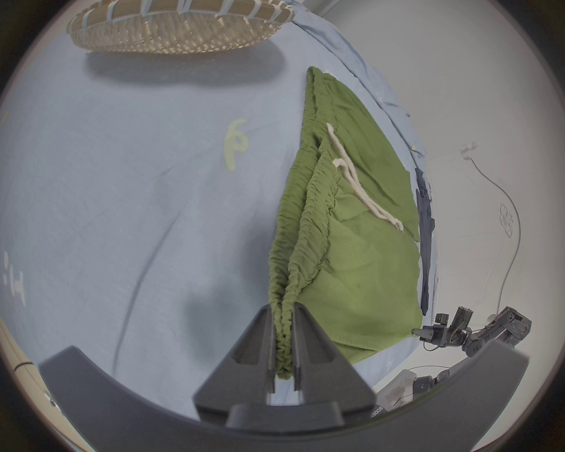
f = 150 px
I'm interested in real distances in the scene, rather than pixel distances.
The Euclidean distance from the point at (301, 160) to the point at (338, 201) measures 5.5 cm.
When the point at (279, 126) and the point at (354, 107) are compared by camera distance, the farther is the point at (354, 107).
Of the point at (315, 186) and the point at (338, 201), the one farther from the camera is the point at (338, 201).
